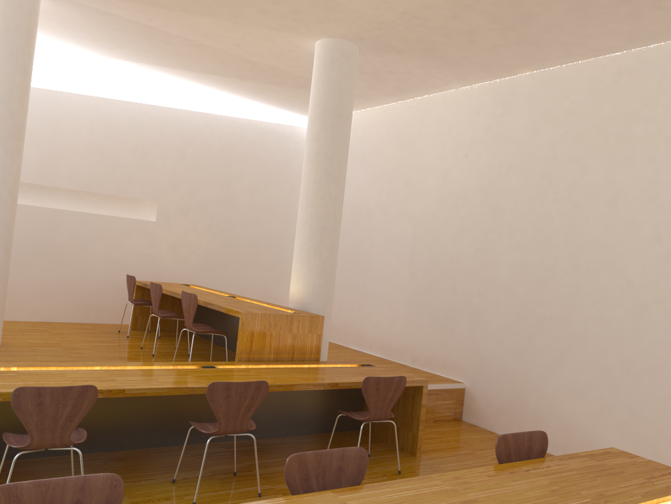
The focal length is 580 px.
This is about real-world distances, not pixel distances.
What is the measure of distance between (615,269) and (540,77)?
6.54 feet

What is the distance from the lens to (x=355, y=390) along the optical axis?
16.7 ft

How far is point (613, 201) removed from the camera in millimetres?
4767

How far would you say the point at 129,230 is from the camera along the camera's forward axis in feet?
24.8

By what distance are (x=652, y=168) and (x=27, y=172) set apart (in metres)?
6.58

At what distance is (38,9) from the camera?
17.5ft

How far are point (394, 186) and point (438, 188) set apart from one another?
80cm

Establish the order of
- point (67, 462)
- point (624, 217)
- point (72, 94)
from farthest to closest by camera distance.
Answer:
1. point (72, 94)
2. point (624, 217)
3. point (67, 462)

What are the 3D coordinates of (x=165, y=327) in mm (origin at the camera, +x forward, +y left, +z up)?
(7362, 2154, -959)

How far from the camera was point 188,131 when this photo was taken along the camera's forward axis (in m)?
7.95

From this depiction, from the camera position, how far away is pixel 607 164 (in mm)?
4845

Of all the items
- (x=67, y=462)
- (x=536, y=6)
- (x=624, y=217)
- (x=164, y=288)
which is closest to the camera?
(x=67, y=462)

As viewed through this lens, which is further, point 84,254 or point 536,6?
point 84,254

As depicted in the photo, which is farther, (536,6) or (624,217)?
(624,217)

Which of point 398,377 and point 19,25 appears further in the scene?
point 19,25

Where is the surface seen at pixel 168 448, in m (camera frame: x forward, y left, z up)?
(4.15, 1.19, -1.40)

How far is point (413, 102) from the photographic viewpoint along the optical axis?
7023mm

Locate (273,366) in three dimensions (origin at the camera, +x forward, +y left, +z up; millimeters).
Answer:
(4506, 480, -887)

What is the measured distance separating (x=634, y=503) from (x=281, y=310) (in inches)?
136

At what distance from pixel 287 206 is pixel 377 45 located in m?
3.75

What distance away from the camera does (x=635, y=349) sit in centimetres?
449

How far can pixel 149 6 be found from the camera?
5327 millimetres

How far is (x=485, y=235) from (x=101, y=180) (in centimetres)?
477
